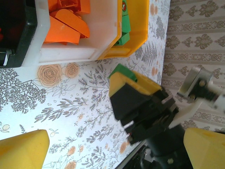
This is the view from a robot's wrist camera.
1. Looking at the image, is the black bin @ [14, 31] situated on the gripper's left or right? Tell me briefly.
Should be left.
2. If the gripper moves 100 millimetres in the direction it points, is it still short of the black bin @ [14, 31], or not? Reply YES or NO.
NO
